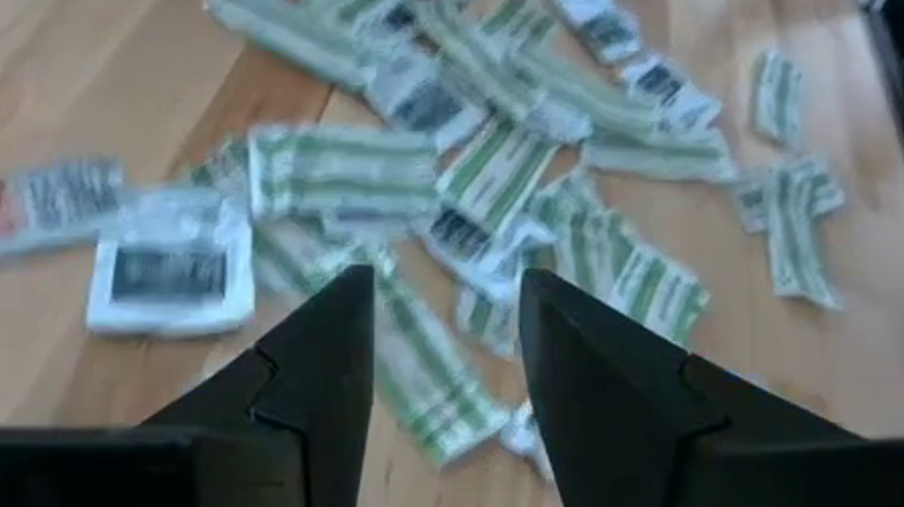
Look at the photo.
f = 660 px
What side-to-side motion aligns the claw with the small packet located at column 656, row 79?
About 146 millimeters right, I think.

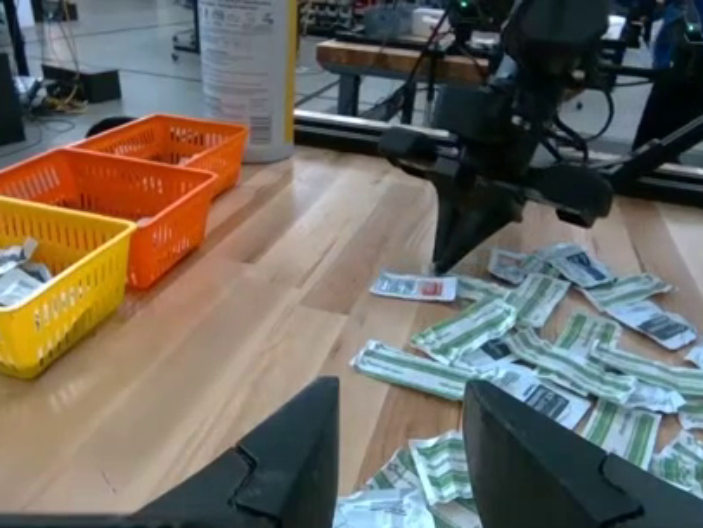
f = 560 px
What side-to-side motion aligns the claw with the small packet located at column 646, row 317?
About 208 millimeters right, I think.

